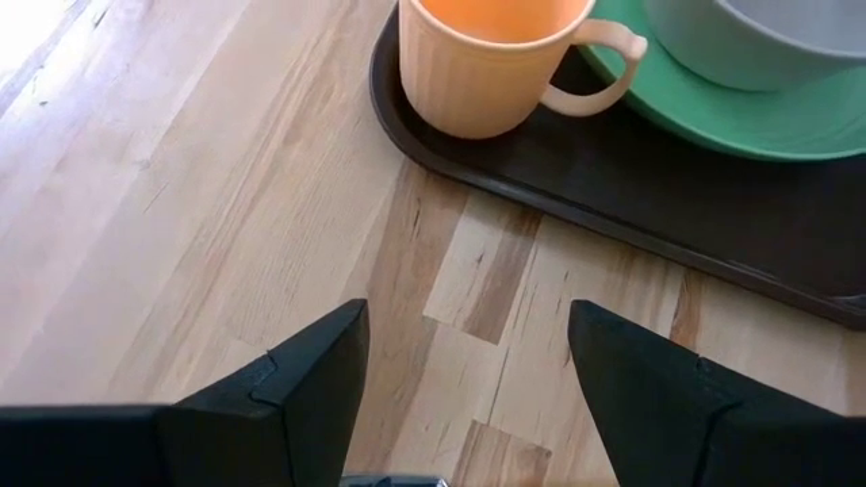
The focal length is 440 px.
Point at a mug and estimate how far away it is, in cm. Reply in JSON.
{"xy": [494, 61], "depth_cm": 18.5}
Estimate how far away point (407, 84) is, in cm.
24.2
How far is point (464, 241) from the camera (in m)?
0.249
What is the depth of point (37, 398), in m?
0.214
